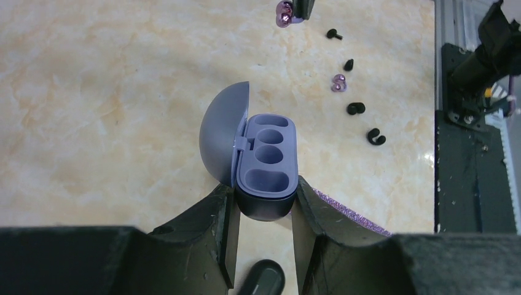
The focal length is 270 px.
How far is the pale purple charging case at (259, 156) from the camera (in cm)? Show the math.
Actual span ≈ 6.4 cm
Endpoints: (212, 101), (294, 198)
Span in the image = √((294 − 212)² + (198 − 101)²) = 127 px
Distance = focal length × actual span / span in the image = 270 × 6.4 / 127 = 13.6 cm
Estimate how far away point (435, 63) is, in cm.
50.5
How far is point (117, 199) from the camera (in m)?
0.295
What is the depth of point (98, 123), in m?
0.329
